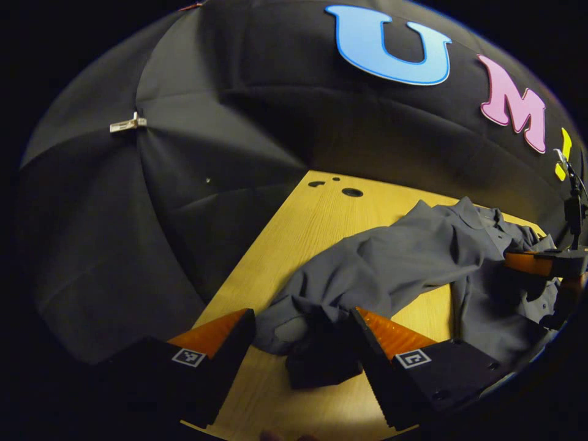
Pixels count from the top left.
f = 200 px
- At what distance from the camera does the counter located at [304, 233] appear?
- 30.2 centimeters
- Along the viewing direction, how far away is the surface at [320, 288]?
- 19.4 centimeters
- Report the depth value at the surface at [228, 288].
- 20.4 centimeters
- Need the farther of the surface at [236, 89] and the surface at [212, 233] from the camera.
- The surface at [212, 233]
